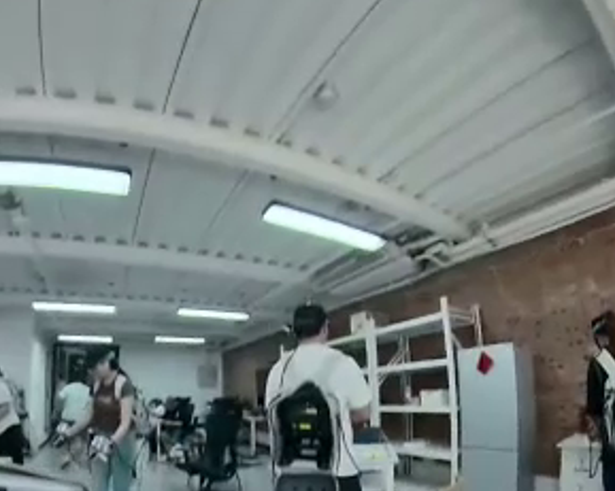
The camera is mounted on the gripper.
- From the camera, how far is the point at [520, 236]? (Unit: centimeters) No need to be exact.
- 288 centimeters
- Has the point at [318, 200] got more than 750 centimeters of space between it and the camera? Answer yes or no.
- no
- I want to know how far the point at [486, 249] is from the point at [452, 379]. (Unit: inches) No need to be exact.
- 52 inches
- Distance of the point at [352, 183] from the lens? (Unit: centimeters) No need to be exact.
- 261 centimeters
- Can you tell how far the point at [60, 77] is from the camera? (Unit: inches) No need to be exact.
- 58 inches
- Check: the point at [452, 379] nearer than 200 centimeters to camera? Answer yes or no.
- no
